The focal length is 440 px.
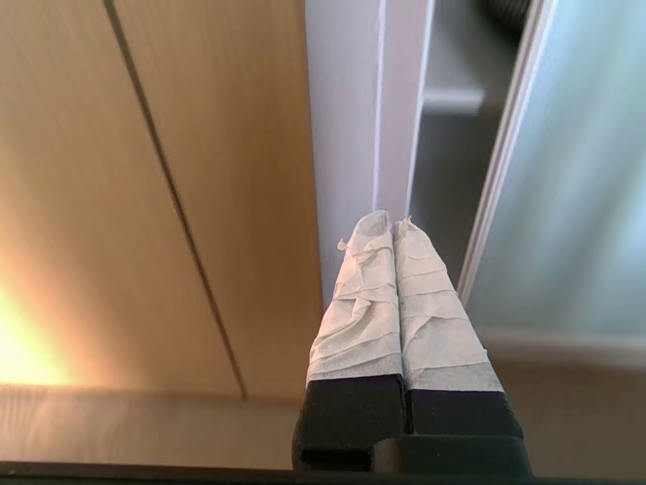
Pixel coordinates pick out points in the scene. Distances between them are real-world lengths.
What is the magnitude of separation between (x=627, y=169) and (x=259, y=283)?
0.54 meters

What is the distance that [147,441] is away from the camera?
823 millimetres

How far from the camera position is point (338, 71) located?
1.699ft

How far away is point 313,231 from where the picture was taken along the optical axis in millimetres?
530

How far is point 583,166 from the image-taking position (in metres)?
0.60

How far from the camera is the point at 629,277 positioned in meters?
0.73

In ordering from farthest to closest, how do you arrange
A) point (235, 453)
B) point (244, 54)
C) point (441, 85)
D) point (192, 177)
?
1. point (235, 453)
2. point (441, 85)
3. point (192, 177)
4. point (244, 54)

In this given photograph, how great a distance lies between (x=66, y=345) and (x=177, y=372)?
19.0 cm

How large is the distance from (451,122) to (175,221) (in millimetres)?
437

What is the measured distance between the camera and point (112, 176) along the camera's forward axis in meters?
0.49

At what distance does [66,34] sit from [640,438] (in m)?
1.05

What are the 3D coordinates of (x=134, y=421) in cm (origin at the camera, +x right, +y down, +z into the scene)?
(-35.8, 34.1, 85.1)

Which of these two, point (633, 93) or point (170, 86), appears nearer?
point (170, 86)

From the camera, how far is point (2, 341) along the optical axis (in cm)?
79.3

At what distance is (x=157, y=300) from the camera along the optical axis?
0.66 meters

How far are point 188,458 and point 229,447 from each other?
73 mm

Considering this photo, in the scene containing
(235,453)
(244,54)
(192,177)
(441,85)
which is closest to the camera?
(244,54)

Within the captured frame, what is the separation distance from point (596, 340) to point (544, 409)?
0.18 meters

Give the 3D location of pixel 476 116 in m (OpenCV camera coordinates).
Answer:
(0.234, -0.191, 0.658)

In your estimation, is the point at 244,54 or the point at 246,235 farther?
the point at 246,235

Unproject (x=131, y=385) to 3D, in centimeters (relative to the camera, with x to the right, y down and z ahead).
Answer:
(-37.0, 27.8, 86.9)

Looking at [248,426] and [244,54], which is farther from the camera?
[248,426]

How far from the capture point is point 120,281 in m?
0.63
